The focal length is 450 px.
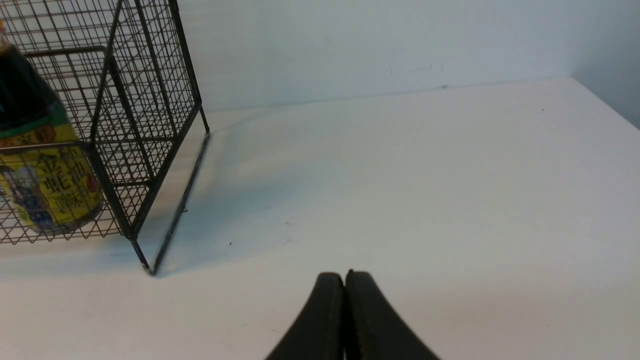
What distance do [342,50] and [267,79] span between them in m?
0.10

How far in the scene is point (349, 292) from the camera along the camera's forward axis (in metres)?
0.10

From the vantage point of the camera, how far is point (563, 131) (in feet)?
1.56

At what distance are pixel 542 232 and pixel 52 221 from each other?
1.252 ft

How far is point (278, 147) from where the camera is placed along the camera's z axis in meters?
0.50

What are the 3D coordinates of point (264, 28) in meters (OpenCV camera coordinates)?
(-0.074, -0.181, 0.516)

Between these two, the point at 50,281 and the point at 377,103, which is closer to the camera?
the point at 50,281

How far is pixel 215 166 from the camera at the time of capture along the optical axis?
483mm

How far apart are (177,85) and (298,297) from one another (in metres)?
0.31

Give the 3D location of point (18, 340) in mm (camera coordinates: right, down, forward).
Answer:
(-218, 107, 317)

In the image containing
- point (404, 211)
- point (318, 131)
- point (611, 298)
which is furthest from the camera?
point (318, 131)

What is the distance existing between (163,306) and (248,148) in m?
0.22

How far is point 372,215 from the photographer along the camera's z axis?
0.39 m

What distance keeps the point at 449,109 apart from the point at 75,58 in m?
0.43

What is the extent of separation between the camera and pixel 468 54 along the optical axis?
0.55 m

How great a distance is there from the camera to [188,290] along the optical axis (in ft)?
1.12

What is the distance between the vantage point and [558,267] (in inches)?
12.92

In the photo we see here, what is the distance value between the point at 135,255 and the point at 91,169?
8.0cm

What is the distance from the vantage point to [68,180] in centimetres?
34.2

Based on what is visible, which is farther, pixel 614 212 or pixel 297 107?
pixel 297 107

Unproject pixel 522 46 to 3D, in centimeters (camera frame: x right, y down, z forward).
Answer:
(23.3, -17.2, 55.1)

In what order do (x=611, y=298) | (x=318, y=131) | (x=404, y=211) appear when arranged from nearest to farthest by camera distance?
(x=611, y=298) → (x=404, y=211) → (x=318, y=131)

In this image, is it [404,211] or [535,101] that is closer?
[404,211]
